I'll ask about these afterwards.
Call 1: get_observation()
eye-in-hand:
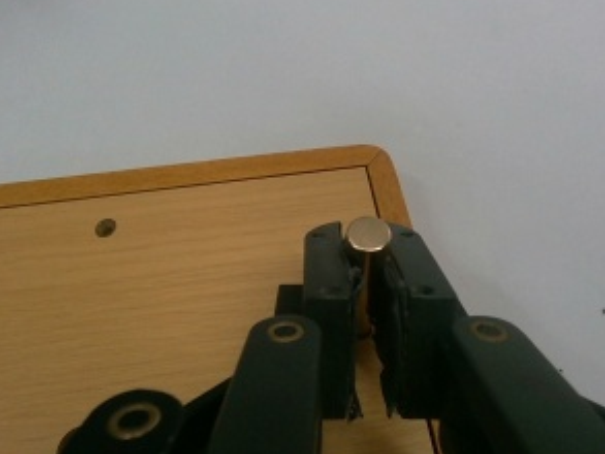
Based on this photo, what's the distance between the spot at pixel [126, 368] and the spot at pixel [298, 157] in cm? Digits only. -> 7.6
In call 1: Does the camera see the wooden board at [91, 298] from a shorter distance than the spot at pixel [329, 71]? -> yes
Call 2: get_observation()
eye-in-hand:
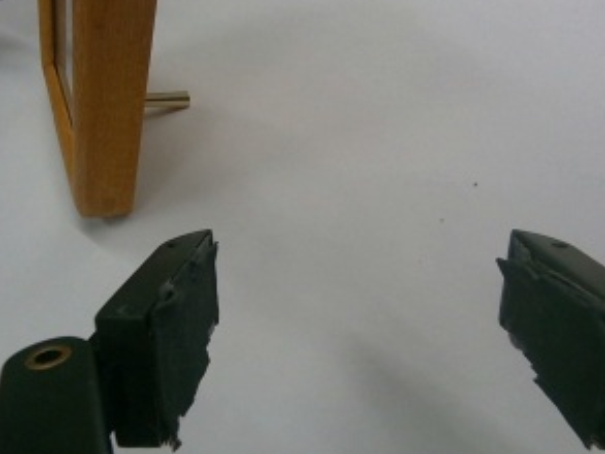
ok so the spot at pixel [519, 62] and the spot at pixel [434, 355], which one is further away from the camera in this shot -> spot at pixel [519, 62]
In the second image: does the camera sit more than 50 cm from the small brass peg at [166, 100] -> no
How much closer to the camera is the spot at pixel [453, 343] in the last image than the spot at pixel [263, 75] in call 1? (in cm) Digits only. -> 4.7
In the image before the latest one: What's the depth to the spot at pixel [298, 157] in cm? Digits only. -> 14.0
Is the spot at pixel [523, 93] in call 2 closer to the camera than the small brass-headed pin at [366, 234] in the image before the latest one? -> no
